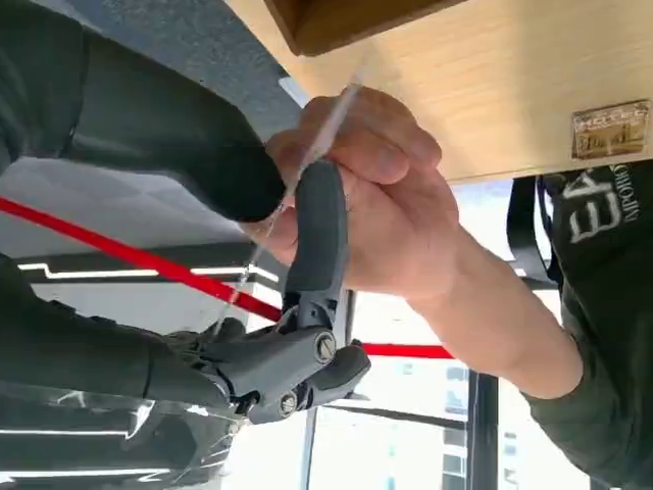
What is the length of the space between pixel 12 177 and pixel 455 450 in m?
3.426

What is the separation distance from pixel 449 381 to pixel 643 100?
3086 millimetres

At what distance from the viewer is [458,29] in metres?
0.342

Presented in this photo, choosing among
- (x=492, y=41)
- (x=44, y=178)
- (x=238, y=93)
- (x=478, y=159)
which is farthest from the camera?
(x=44, y=178)

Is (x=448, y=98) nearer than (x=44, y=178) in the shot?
Yes

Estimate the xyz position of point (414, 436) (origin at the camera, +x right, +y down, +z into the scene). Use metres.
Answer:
(0.631, 1.387, 3.237)

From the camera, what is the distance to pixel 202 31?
4.645 ft

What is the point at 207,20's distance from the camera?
137.0cm

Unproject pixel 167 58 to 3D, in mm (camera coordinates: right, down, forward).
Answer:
(-574, -673, 1549)

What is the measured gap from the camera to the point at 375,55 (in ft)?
1.221

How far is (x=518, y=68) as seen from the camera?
379 millimetres

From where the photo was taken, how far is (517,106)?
0.425 m

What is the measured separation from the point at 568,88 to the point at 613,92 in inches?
1.51

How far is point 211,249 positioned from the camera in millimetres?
3456

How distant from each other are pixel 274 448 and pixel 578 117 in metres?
3.709

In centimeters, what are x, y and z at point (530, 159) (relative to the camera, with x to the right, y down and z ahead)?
(22.5, -9.5, 51.1)

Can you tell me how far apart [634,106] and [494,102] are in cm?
11.7

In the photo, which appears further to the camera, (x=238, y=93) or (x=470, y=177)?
(x=238, y=93)

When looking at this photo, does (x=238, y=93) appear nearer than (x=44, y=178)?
Yes

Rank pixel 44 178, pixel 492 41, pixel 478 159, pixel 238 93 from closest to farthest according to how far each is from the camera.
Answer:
pixel 492 41 → pixel 478 159 → pixel 238 93 → pixel 44 178

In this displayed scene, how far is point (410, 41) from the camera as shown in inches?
13.98

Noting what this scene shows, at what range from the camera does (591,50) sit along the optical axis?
355 mm

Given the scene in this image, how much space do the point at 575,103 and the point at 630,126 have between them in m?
0.064
